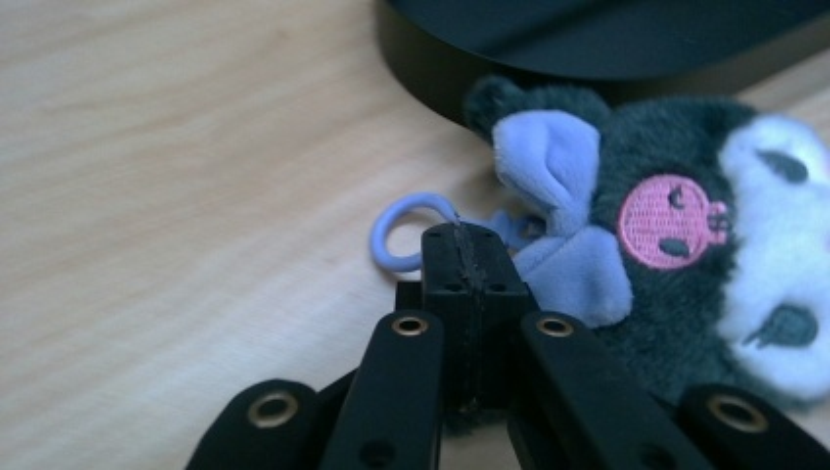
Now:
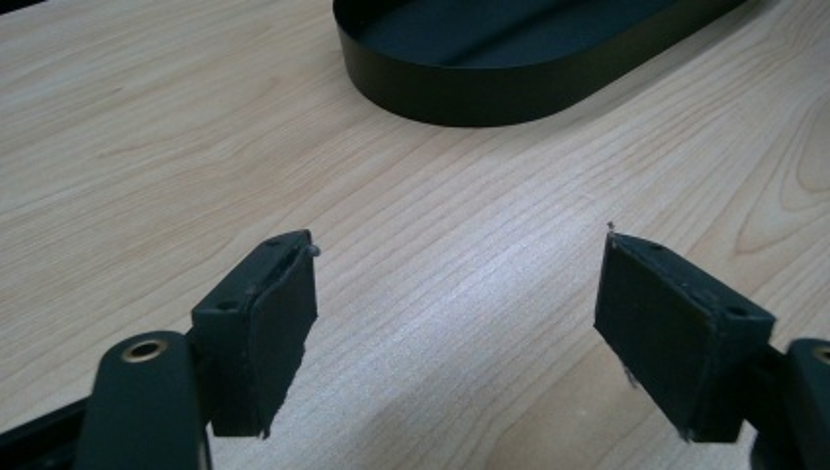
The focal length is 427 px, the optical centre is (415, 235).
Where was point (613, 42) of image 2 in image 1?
[747, 55]
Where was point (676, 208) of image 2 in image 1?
hidden
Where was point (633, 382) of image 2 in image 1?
out of view
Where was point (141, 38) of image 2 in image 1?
out of view
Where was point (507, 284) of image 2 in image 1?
hidden
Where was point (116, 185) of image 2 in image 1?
[58, 156]
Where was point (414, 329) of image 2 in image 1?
hidden
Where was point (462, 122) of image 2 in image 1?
hidden
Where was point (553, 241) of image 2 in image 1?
hidden
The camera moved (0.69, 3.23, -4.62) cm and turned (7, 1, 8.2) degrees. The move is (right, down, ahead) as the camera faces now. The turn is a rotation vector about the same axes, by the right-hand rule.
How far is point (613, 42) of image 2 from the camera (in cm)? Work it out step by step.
Match in image 1: (747, 55)
Lens distortion: small
Without the rotation = (747, 55) rotated by (-7, -1, -8.2) degrees = (696, 74)
Disparity in x = 696 - 613 = 83 px
Pixels from centre = 696 - 415 = 281 px
Depth = (focal length * move right - pixels from centre * move ahead) / disparity = (427 * 0.69 - 281 * (-4.62)) / 83 = (294.63 - (-1298.22)) / 83 = 1592.85 / 83 = 19.2 cm
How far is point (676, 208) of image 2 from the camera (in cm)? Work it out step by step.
Match in image 1: hidden, so can't triangulate
Depth by eye ~ 16.3 cm
